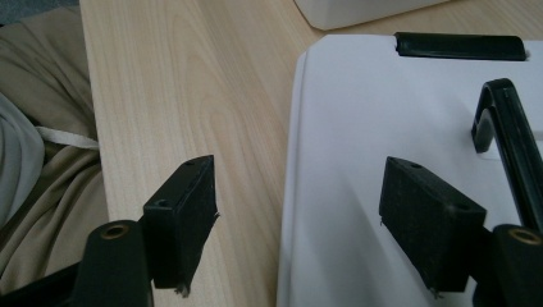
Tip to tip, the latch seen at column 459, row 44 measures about 6.9 centimeters.
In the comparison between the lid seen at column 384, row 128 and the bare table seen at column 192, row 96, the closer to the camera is the lid.
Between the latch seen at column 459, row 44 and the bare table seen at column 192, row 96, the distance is 16.1 centimeters.
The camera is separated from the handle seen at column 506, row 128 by 8.1 centimeters.
